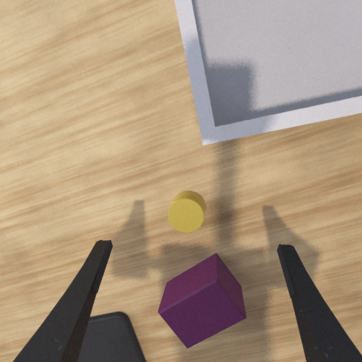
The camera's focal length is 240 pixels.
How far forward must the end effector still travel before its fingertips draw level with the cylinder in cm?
~4.3 cm
